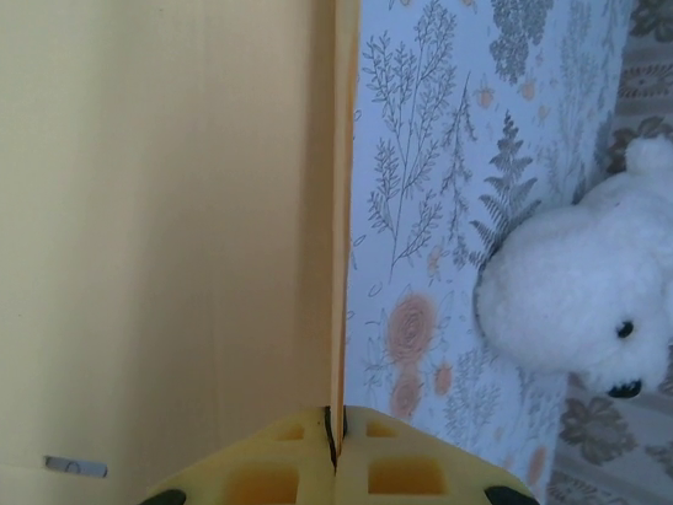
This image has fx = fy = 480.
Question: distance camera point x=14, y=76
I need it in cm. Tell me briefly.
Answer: The depth of point x=14, y=76 is 13.1 cm.

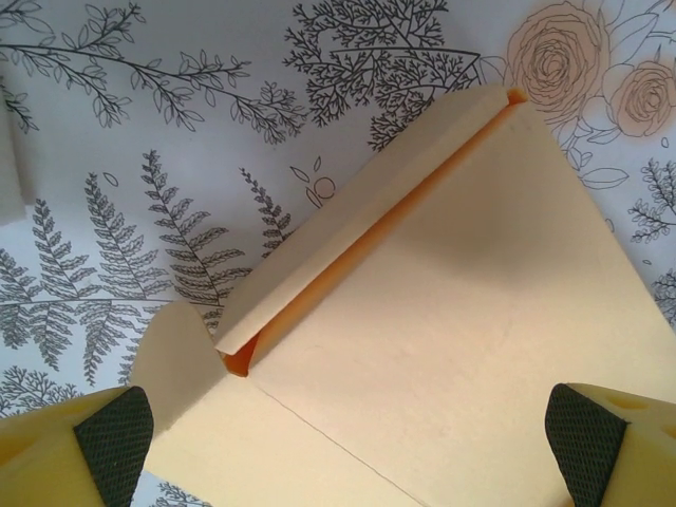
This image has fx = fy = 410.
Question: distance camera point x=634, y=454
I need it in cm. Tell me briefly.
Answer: The depth of point x=634, y=454 is 6.7 cm.

